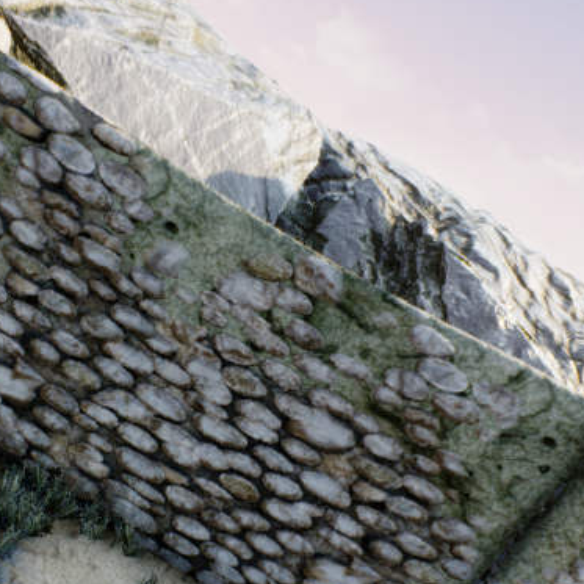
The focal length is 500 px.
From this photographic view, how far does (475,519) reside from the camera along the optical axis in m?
3.87

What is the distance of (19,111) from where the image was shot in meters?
3.78

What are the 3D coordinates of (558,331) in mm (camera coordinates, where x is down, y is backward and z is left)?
(969, -11738, -5810)

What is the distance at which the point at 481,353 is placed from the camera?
3.77m

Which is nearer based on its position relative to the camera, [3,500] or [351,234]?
[3,500]

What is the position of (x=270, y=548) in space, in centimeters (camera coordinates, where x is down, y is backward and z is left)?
(219, -400, 19)

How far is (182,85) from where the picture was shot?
648 centimetres

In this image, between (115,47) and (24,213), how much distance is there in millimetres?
2929

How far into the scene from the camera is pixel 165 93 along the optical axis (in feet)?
20.7

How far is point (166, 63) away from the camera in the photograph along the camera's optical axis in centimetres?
656

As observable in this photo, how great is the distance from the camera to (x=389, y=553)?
3.94 metres

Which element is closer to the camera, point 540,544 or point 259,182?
point 540,544

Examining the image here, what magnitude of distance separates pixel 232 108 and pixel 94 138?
139 inches

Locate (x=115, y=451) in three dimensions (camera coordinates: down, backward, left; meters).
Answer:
(1.36, -3.97, 1.51)

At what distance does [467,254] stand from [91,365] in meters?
9.39

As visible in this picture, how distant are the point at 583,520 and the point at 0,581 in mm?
4181

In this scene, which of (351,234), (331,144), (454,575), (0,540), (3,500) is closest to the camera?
(0,540)

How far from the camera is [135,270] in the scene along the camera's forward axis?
384cm

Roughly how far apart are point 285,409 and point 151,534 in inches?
66.0

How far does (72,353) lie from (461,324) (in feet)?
14.4

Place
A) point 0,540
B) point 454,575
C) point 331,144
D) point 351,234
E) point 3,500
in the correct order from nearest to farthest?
point 0,540, point 3,500, point 454,575, point 351,234, point 331,144

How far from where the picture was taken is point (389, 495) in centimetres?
390
